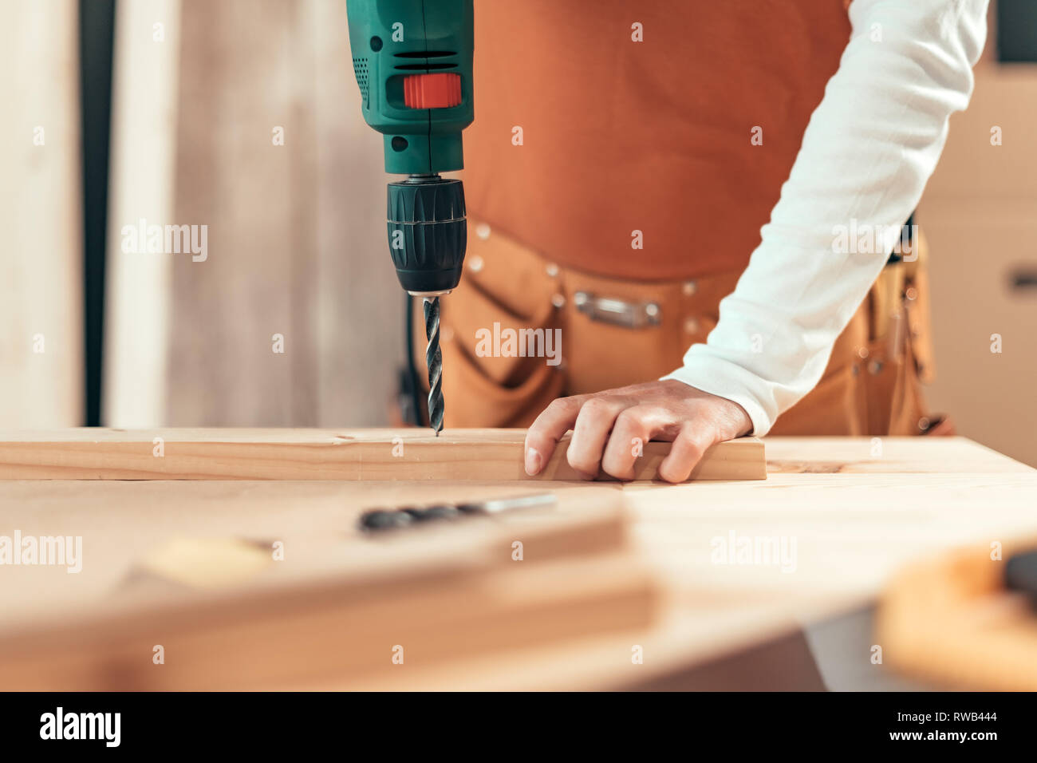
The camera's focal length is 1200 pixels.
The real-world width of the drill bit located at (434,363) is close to 0.4 inches.
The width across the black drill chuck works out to 1.6 inches.
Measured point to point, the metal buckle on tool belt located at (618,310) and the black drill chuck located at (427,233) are 11.9 inches apart.
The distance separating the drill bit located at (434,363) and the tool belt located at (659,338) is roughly 10.9 inches.
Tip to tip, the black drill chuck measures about 2.5 inches.
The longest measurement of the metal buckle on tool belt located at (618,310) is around 2.7 inches.
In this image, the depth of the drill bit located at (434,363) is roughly 27.1 inches.
